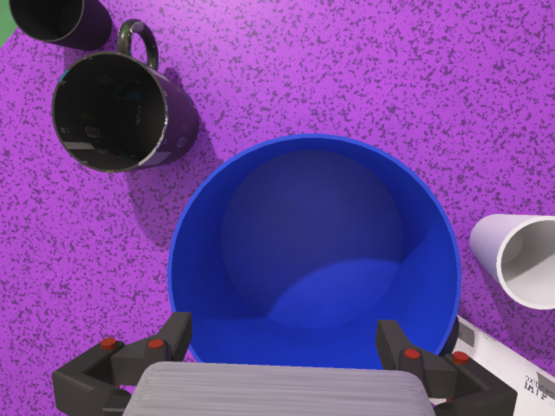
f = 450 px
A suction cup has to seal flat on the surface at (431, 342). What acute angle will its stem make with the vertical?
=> 89 degrees.
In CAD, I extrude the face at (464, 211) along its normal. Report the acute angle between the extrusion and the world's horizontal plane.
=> 90 degrees.
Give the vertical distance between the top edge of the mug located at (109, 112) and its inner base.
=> 99 mm.
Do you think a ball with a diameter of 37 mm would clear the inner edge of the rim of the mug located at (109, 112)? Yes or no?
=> Yes.
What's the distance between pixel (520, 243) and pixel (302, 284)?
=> 197 mm.
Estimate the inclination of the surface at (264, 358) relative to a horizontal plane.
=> 87 degrees.
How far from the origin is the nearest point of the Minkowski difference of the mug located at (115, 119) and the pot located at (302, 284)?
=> 45 mm.
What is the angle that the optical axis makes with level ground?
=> 82 degrees.
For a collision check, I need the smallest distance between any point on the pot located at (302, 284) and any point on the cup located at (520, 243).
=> 43 mm.
